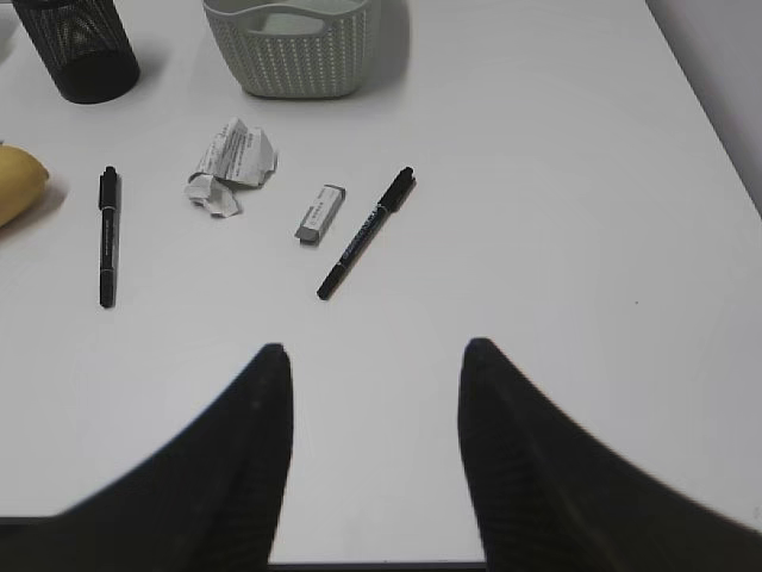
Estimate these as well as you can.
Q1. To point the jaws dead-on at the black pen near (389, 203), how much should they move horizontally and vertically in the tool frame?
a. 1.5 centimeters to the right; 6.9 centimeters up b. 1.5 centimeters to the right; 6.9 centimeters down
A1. b

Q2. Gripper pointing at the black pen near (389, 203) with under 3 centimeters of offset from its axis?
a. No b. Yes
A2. a

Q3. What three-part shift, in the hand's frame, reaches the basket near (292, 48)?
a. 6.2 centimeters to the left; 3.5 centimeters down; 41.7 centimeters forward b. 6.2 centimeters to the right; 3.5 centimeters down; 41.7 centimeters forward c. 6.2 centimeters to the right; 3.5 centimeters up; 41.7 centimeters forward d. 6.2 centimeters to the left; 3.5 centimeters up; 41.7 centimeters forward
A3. d

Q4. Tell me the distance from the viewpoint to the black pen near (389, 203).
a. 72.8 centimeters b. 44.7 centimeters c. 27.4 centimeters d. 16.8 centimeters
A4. b

